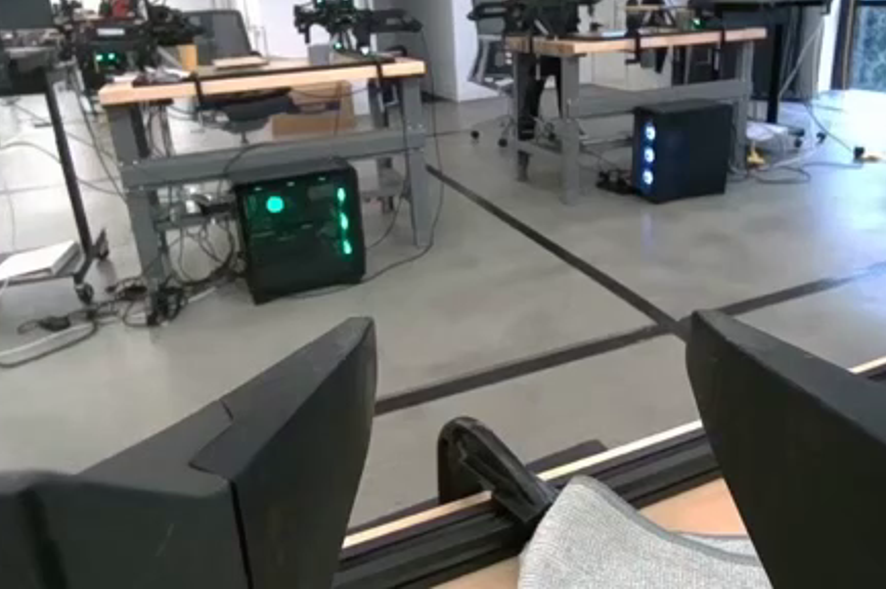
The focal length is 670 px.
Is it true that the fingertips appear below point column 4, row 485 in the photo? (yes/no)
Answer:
no
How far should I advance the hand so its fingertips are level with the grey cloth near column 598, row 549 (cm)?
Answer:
around 12.3 cm
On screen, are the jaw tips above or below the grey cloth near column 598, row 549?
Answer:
above
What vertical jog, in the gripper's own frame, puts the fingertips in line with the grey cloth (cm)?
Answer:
17.2 cm down
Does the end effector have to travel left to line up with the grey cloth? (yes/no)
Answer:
no
